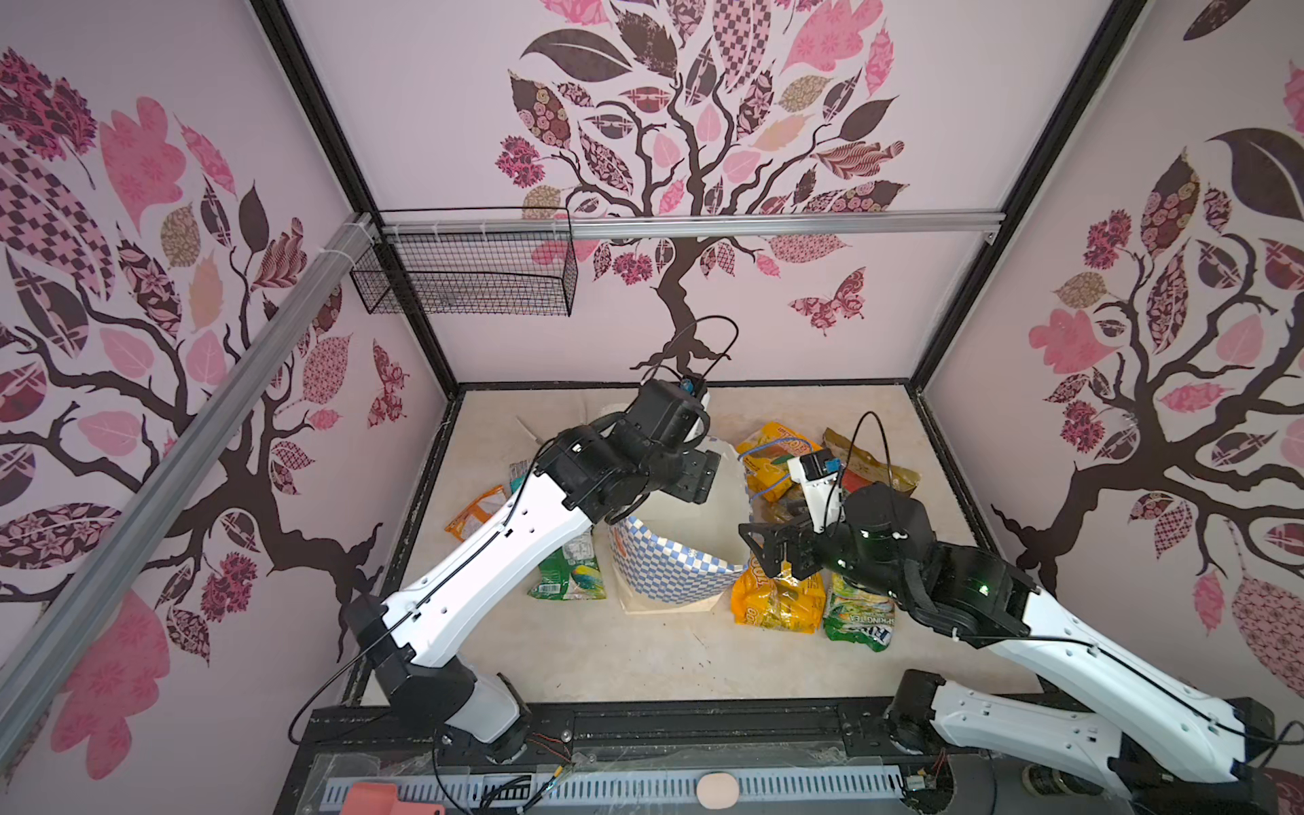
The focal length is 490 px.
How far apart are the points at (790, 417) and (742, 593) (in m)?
0.480
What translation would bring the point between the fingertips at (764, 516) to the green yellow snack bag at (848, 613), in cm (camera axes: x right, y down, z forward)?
18.3, 20.0, 18.3
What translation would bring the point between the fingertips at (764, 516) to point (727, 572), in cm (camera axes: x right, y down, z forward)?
-4.7, 8.1, 1.9
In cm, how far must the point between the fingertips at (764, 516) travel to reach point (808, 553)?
10.3
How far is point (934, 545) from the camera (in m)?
0.495
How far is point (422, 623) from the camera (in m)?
0.402
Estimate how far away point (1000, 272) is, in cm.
99.3
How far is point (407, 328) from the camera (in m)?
1.084
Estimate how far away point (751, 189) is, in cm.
91.3
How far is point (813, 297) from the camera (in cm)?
111.2
